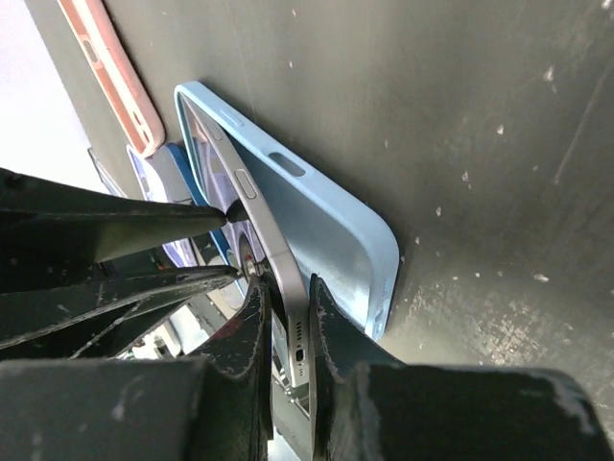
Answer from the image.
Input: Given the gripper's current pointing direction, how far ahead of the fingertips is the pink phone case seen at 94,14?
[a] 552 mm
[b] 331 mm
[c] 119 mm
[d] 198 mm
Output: d
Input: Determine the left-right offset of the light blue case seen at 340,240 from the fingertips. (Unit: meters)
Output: Right: 0.015 m.
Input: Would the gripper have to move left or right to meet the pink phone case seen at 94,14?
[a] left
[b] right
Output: a
